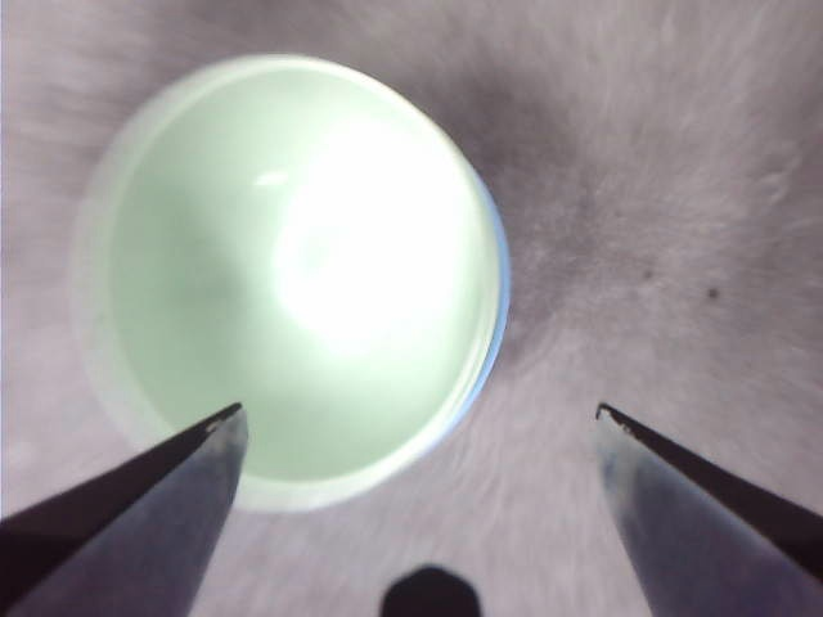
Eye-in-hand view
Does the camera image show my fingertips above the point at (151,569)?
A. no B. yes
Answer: B. yes
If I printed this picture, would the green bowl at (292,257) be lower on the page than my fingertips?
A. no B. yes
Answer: A. no
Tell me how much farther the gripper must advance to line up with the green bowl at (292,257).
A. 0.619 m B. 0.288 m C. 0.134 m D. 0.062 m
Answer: C. 0.134 m
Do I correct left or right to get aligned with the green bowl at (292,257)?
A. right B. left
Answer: B. left
